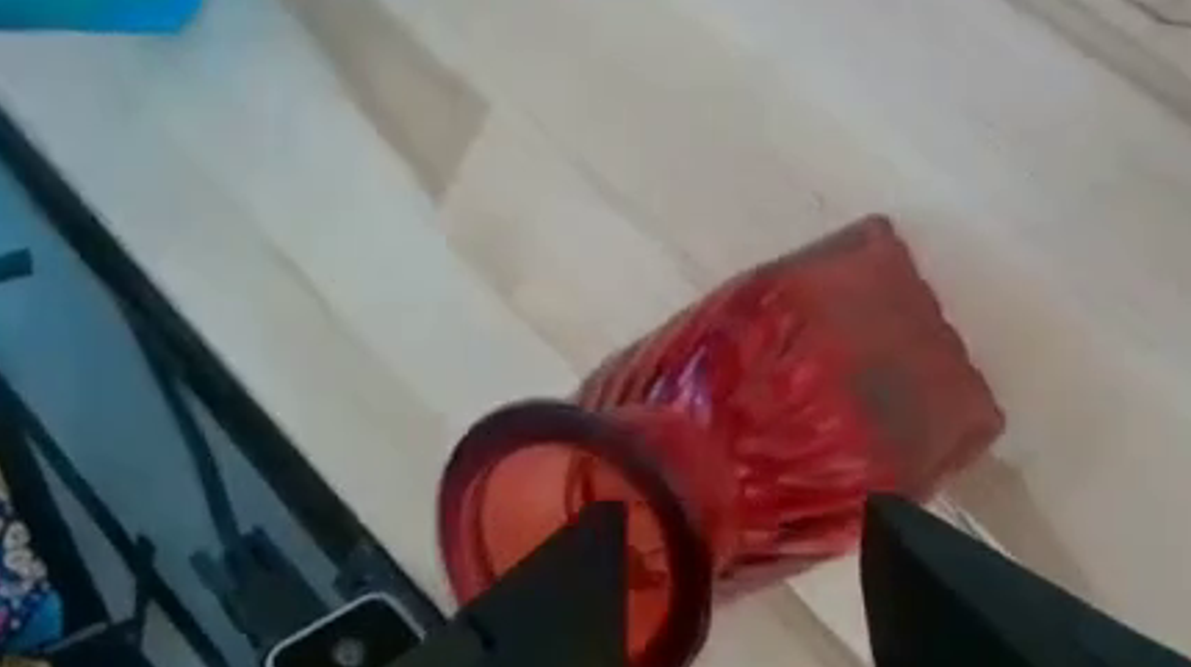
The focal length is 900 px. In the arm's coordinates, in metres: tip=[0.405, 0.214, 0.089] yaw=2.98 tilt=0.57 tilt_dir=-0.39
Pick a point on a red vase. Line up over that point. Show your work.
Red vase: at (799, 422)
Where the gripper would land: (748, 532)
Error right in the image ≈ -0.002 m
Error up in the image ≈ 0.009 m
Image right, in the arm's axes = (cos(yaw), sin(yaw)) = (cos(2.98), sin(2.98)) = (-0.987, 0.161)
Image up, in the arm's axes = (-sin(yaw), cos(yaw)) = (-0.161, -0.987)
Move = error right * image right + error up * image up = -0.002 * (-0.987, 0.161) + 0.009 * (-0.161, -0.987) = (0.001, -0.009) m
Target = tip + move = (0.405, 0.214) + (0.001, -0.009) = (0.406, 0.205) m
Distance to move = sqrt(0.001^2 + (-0.009)^2) = 0.009 m
Lined up before the move (within 0.02 m)? 0.009 < 0.02, so yes
